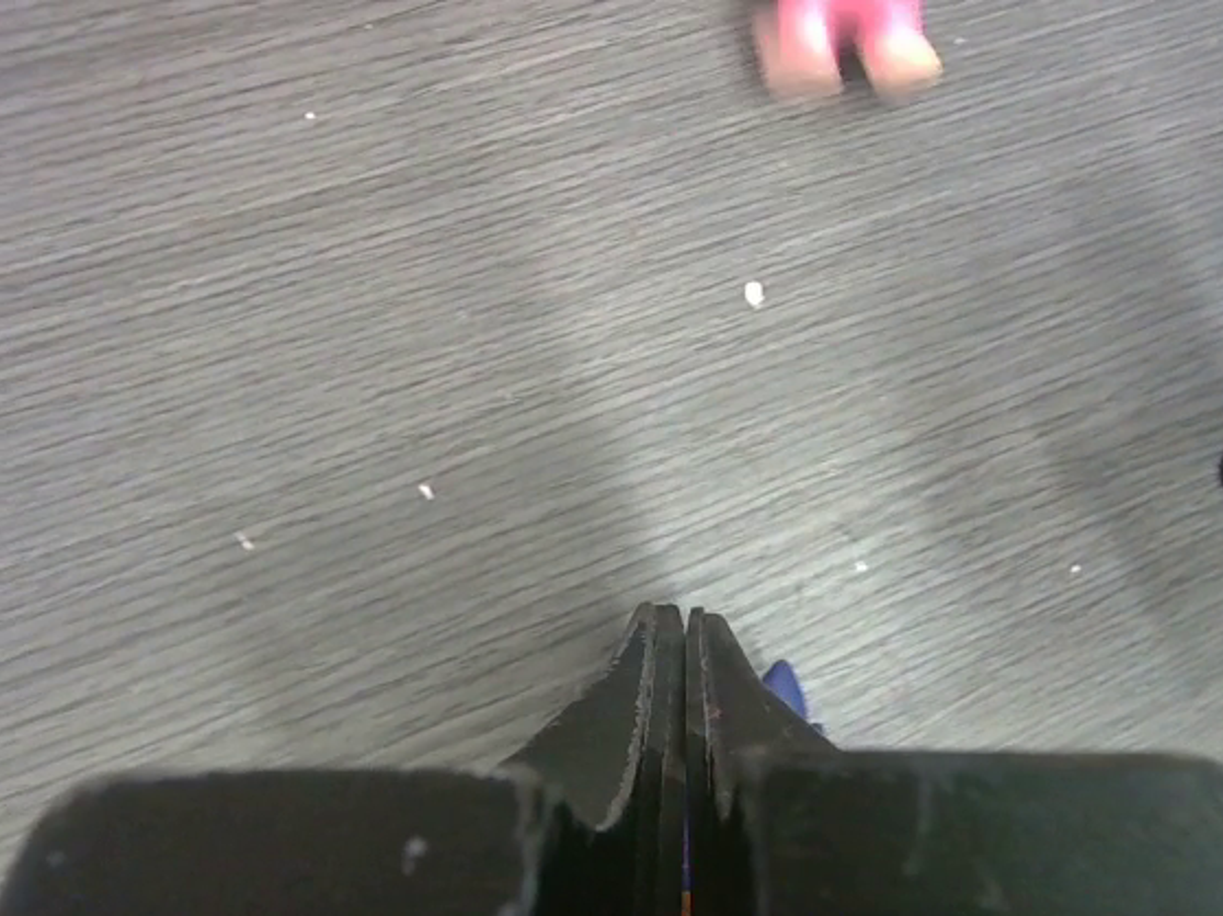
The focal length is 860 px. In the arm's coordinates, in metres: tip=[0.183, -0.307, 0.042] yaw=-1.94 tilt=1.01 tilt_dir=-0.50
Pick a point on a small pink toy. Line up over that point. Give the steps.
Small pink toy: pixel (798, 33)
Spot straight below the gripper: (653, 635)
Error right in the picture ≈ 0.028 m
Error up in the picture ≈ 0.129 m
Picture right, in the arm's axes = (cos(yaw), sin(yaw)) = (cos(-1.94), sin(-1.94)) = (-0.361, -0.933)
Picture up, in the arm's axes = (-sin(yaw), cos(yaw)) = (0.933, -0.361)
Move = error right · picture right + error up · picture up = 0.028 · (-0.361, -0.933) + 0.129 · (0.933, -0.361) = (0.110, -0.073) m
Target = tip + move = (0.183, -0.307) + (0.110, -0.073) = (0.293, -0.380) m
Distance to move = √(0.110² + (-0.073)²) = 0.132 m
Lined up before the move (within 0.02 m)? 0.132 ≥ 0.02, so no
